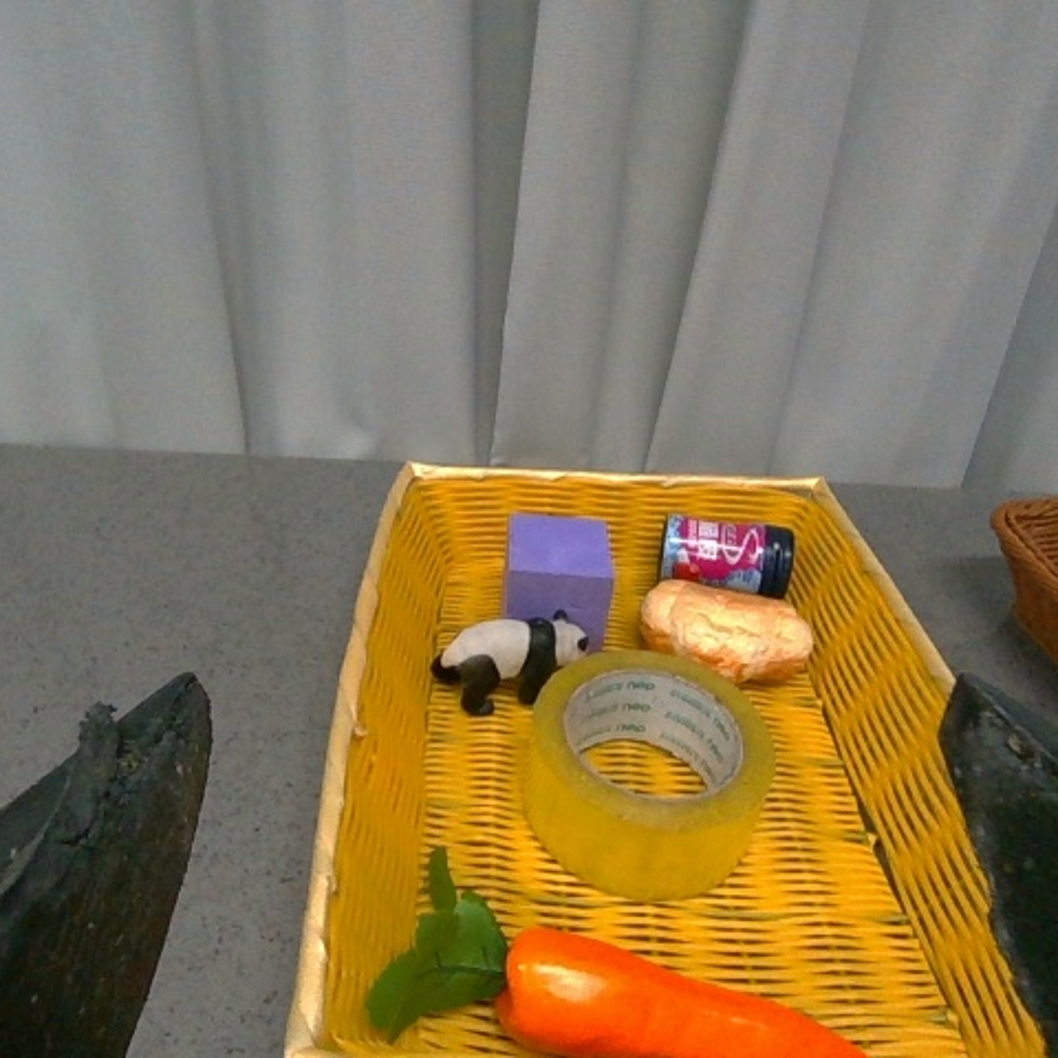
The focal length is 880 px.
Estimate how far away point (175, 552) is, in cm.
60.6
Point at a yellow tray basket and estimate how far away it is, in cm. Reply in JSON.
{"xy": [851, 909], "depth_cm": 39.1}
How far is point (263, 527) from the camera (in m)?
0.64
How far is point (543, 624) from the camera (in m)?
0.48
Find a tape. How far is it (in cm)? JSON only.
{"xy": [642, 847], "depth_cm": 36.9}
